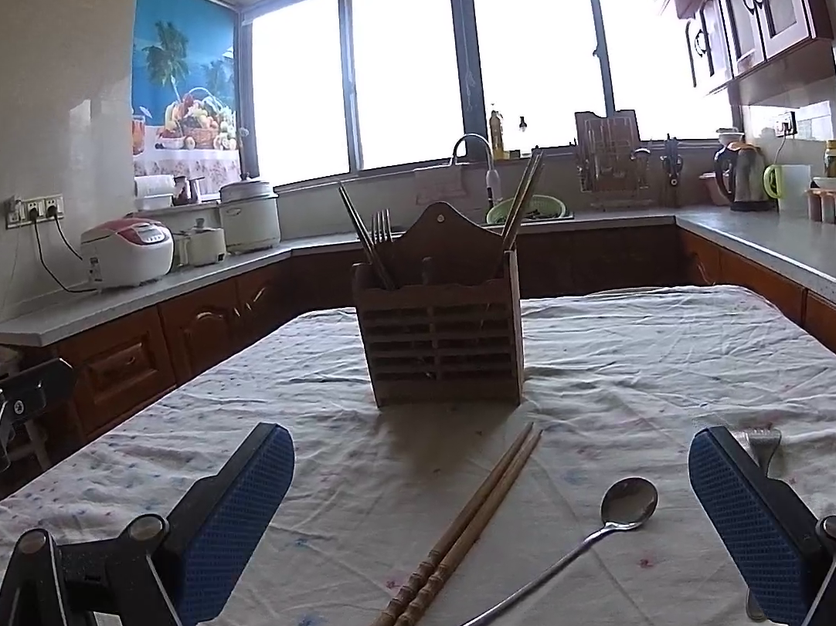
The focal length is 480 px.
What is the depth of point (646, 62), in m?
2.05
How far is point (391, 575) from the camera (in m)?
0.22
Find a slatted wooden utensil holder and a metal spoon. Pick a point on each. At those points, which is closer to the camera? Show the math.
Slatted wooden utensil holder: pixel (437, 343), depth: about 42.3 cm
Metal spoon: pixel (630, 499), depth: about 24.9 cm
Comparison: 24.9 < 42.3
Answer: metal spoon
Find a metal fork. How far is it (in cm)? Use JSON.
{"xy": [759, 440], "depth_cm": 28.2}
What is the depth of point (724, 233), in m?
0.99
